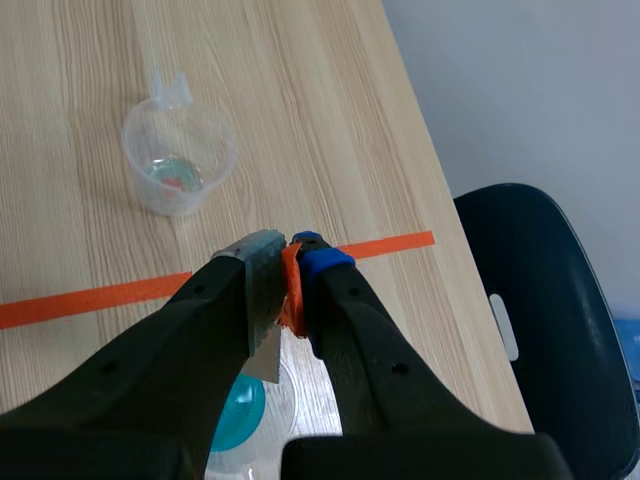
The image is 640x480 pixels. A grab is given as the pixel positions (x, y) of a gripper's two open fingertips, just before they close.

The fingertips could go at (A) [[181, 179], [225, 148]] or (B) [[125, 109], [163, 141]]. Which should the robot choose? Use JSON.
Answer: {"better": "B", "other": "too_narrow"}

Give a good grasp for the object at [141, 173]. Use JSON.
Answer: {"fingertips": [[209, 158], [240, 168]]}

